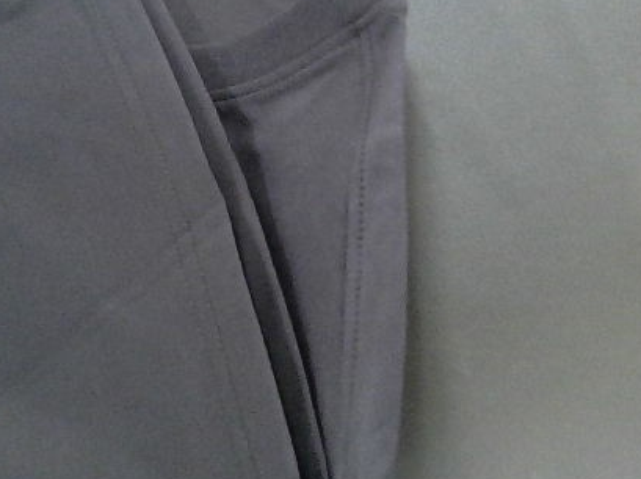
Q: distance camera pixel (601,8)
A: 23.2cm
Q: What distance separates pixel (530,208) from the camera?
A: 23.1cm
Q: Straight-line distance, pixel (353,234) to pixel (530,208)?
A: 5.7cm
Q: What's the depth of pixel (469,0) in this frame?
A: 23.7cm
Q: How far is pixel (179,93) to pixel (464,370)?
A: 13.1cm
Q: How far back from the lens is pixel (538,191)?
A: 23.1cm
